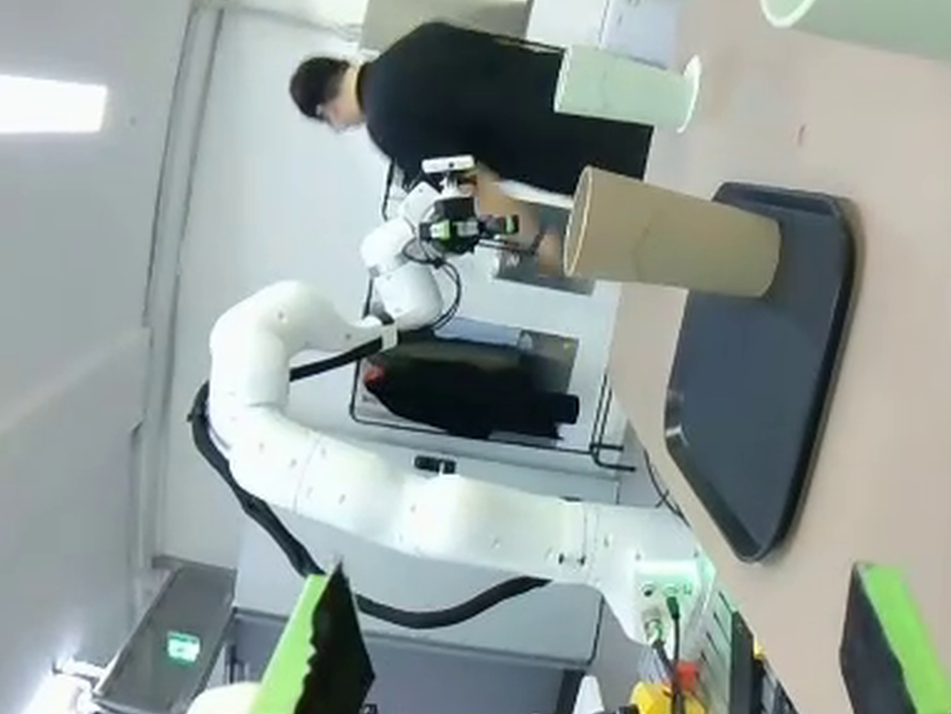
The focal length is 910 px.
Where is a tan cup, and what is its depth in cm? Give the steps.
Location: (642, 233)
Opposite edges: (664, 282), (683, 197)
Span in the image = √((683 - 664)² + (282 - 197)²) = 87 px
Physical span ≈ 6.6 cm
Distance from the camera = focal length × physical span / span in the image = 910 × 6.6 / 87 = 69.0 cm
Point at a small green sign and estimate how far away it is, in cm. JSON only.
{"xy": [183, 645], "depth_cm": 441.6}
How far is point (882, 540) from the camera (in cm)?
46.7
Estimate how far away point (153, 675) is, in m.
4.142
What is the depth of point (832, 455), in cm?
55.1
